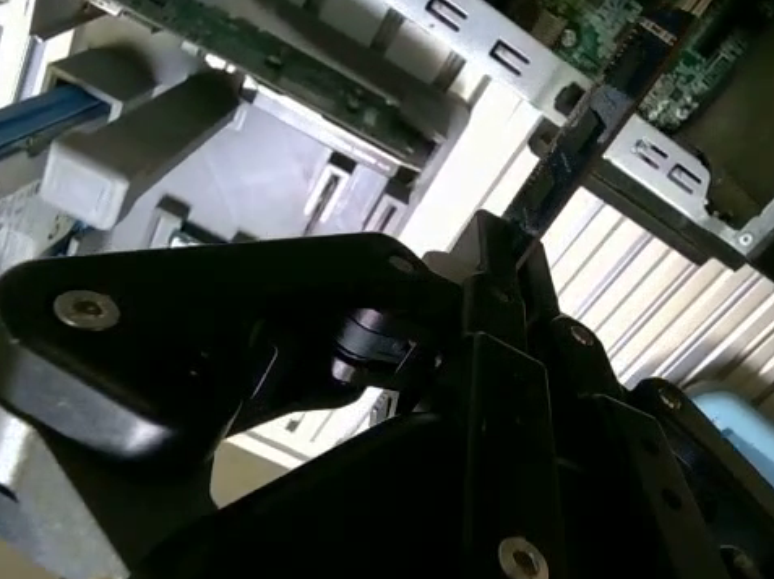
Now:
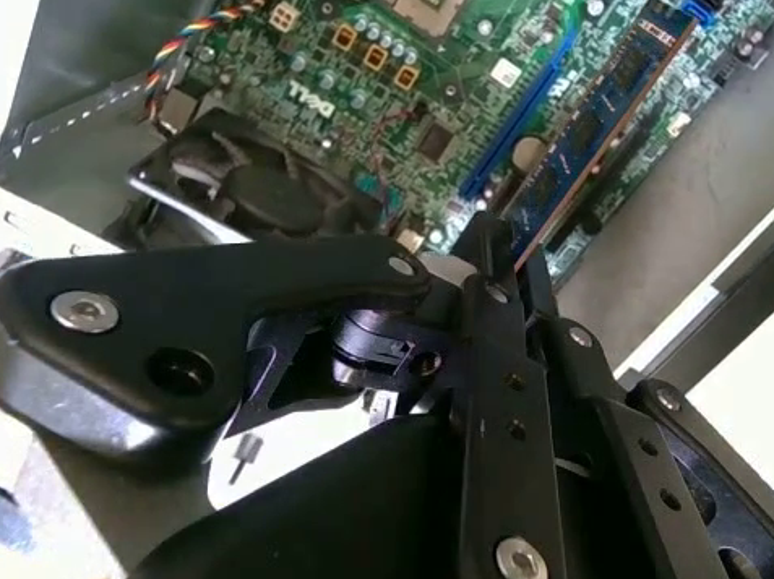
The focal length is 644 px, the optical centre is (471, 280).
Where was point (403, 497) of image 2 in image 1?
on the gripper
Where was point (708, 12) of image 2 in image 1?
out of view
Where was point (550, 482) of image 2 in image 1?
on the gripper
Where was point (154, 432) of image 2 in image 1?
on the gripper
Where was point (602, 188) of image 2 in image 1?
out of view
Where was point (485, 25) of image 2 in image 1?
out of view
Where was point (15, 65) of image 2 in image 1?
out of view
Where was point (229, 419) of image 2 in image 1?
on the gripper
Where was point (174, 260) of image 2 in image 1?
on the gripper
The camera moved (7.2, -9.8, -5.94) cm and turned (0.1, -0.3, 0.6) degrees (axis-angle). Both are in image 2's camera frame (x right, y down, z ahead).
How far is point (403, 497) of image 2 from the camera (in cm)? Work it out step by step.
In image 1: it moves with the camera, so can't triangulate
Depth by eye: about 7.4 cm
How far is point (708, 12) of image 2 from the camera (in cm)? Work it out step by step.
In image 1: out of view, so can't triangulate
Depth by eye: about 31.9 cm
